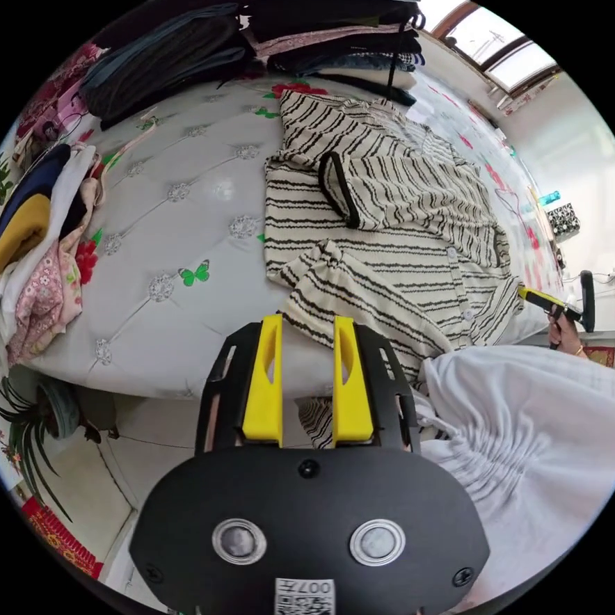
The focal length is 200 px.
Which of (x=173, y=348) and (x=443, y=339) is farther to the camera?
(x=443, y=339)

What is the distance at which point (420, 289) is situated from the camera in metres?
0.244

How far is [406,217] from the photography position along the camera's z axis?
249mm

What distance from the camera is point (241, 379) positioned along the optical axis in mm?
76

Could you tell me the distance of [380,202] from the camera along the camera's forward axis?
23.8 cm

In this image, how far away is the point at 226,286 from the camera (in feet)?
0.651

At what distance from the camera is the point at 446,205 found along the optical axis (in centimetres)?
25.9

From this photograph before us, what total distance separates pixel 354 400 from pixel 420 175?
372 millimetres

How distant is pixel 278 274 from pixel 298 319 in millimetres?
51

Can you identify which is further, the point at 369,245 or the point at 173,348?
the point at 369,245

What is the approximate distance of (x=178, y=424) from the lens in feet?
2.705

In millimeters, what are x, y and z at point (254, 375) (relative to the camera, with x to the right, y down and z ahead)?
(-23, 29, 79)

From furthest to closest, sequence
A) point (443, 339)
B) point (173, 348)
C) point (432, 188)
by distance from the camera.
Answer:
point (432, 188) > point (443, 339) > point (173, 348)

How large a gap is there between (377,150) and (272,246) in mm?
236

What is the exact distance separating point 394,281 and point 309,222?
0.428ft

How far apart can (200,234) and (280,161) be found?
5.73 inches

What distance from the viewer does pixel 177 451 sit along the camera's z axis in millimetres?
785

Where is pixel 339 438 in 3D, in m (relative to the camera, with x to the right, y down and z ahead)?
(0.011, 0.045, 0.058)

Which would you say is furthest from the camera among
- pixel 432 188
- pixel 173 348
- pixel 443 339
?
pixel 432 188

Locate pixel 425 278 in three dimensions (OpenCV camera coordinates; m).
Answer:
(0.170, -0.043, 0.251)

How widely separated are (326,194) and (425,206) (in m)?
0.163

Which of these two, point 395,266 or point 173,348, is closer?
point 173,348

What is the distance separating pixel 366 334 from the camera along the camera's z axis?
0.334ft
